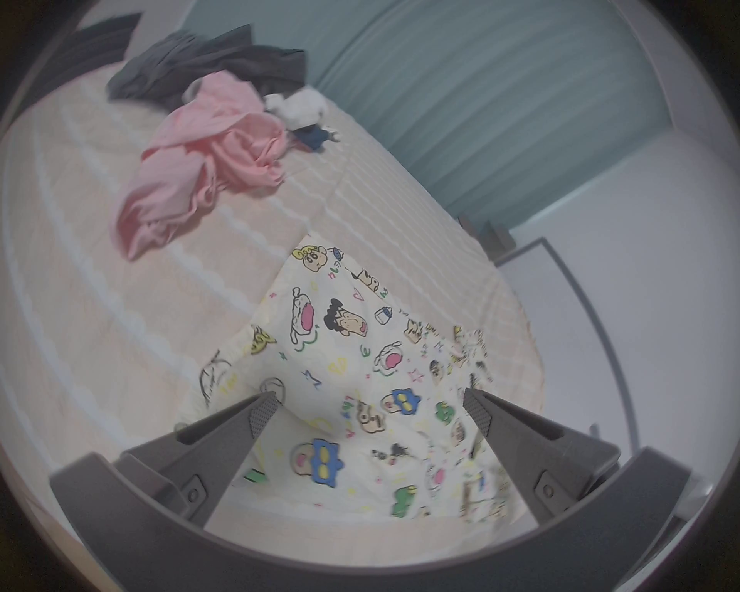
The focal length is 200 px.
Q: distance camera the spot at (205, 190)
(in centimetres) Number only.
A: 15.7
Q: Compute the norm of the vector from the spot at (281, 217) to the spot at (437, 440). (in centimetres) Number only.
A: 39.4
Q: Say how much deeper the spot at (454, 249) sits than the spot at (281, 217). (in centimetres) Number only.
A: 54.5
Q: From the camera, how far is the spot at (437, 440)? (in centimetres) Number only.
A: 24.7
Q: Along the viewing direction, how far away is the spot at (449, 472)? (in centimetres) Number only.
A: 22.5
Q: What distance is the spot at (226, 219) from the camera at? (in centimetres) Number only.
A: 19.8
Q: What's the range from the camera to the spot at (423, 259)? (in centimetres) Number only.
A: 52.2
Q: Next, the distance between the spot at (205, 190) and the spot at (226, 219). (in centimetres) Number only.
A: 4.6
